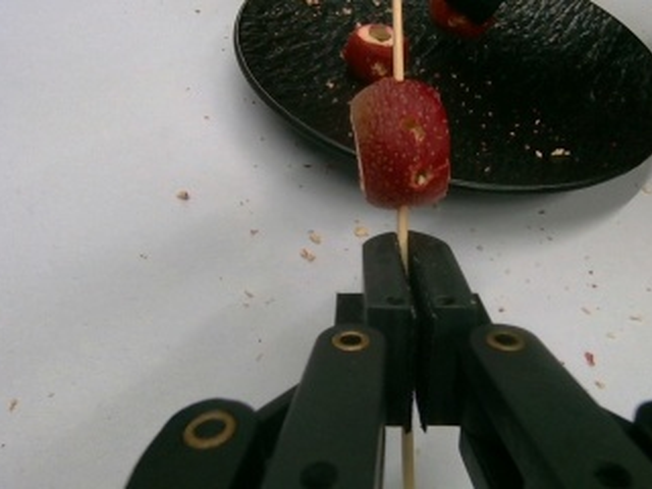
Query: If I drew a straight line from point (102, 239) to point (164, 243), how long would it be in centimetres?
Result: 2.1
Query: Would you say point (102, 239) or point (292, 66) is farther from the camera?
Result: point (292, 66)
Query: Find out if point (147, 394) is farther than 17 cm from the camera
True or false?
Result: false
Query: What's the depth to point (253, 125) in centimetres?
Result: 20.0
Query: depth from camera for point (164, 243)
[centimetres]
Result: 15.9
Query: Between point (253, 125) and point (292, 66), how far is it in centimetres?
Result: 3.2
